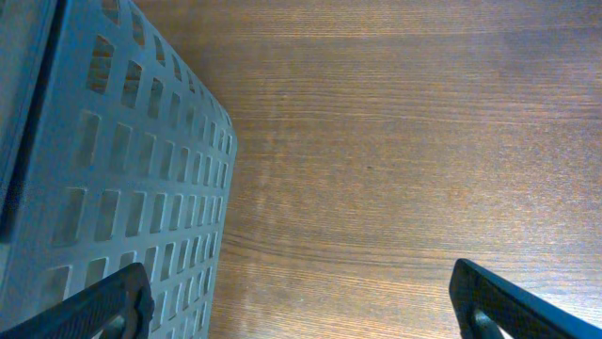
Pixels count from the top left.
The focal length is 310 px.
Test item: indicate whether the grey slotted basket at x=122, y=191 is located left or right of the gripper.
Left.
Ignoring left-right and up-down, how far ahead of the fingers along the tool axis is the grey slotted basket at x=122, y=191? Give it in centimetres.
7.9 cm.
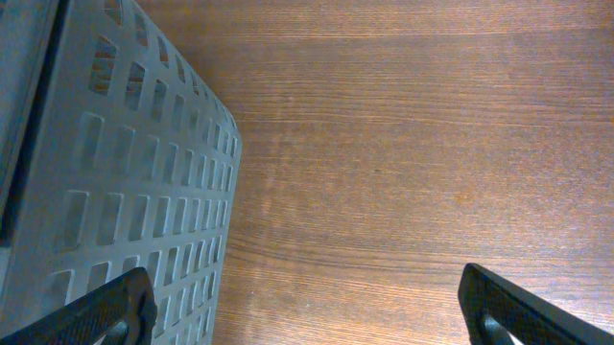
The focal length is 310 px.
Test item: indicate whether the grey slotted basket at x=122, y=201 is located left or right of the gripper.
Left.
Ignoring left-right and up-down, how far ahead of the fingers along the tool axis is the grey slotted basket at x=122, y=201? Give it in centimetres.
7.5 cm.
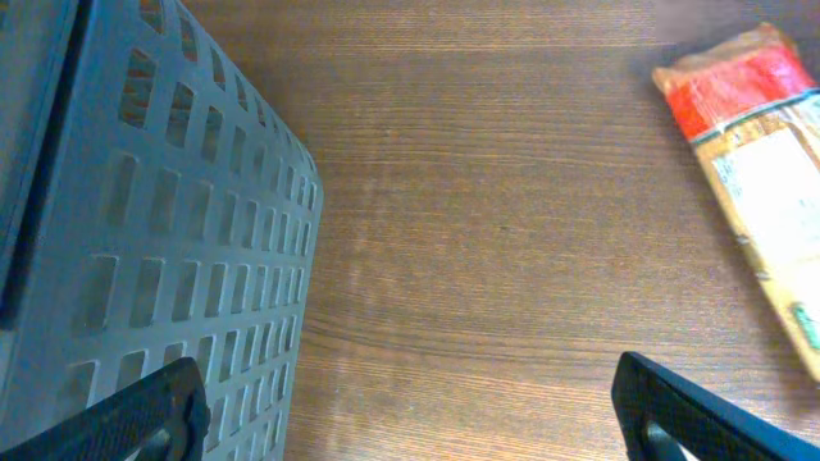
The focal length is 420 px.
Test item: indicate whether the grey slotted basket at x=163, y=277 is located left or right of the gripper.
Left.
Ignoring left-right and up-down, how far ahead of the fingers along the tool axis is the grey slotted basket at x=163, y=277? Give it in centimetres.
7.4 cm.
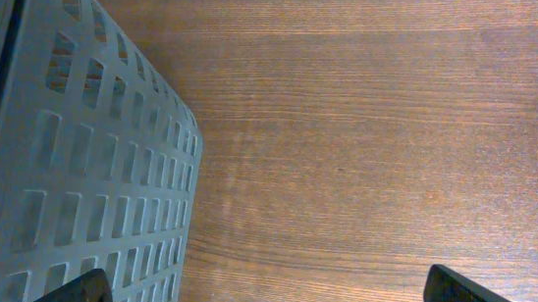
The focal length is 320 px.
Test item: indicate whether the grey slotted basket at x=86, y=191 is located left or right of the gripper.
Left.
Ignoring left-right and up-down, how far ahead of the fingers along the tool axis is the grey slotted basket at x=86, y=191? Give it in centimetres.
8.1 cm.
